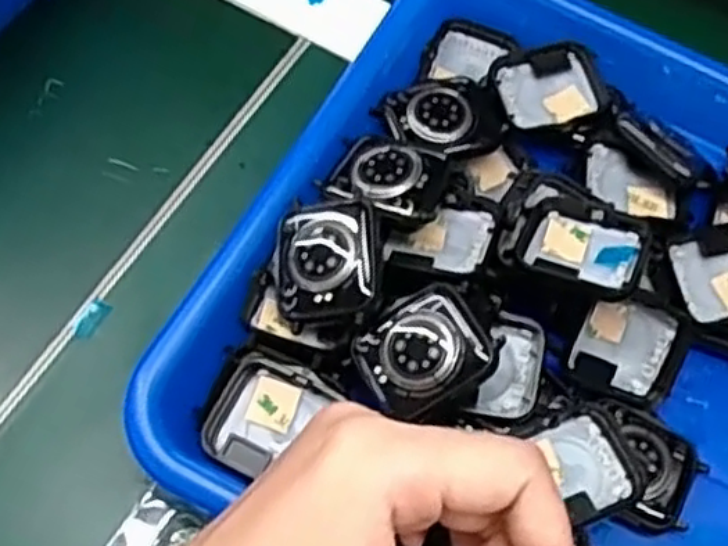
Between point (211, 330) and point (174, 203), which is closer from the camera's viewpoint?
point (211, 330)

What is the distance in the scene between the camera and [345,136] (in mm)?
329

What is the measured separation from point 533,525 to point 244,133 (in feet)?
0.705

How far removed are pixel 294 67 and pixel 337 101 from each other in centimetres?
6.7

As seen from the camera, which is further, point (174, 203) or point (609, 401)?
point (174, 203)

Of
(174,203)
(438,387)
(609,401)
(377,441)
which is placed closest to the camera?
(377,441)

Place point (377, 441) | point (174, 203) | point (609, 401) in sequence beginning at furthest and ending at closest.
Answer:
1. point (174, 203)
2. point (609, 401)
3. point (377, 441)

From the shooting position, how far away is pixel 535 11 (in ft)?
1.218

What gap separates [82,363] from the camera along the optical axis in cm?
32.8

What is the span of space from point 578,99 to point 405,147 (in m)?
0.084

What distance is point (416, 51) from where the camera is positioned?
35.5 cm

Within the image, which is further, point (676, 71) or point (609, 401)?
point (676, 71)

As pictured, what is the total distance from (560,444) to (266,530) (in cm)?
12.5

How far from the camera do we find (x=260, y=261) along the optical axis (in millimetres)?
302

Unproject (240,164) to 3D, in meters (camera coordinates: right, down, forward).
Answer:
(-0.050, -0.044, 0.361)

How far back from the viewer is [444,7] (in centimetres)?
35.9

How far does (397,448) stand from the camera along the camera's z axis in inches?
8.01

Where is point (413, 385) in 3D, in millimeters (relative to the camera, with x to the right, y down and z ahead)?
(15, 35, 275)

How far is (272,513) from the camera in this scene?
0.674ft

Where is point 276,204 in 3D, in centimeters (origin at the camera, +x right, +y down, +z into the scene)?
(-3.0, -2.4, 30.7)

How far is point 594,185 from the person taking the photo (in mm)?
337

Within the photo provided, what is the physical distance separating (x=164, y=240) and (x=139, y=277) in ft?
0.059

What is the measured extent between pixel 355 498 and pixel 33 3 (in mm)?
279
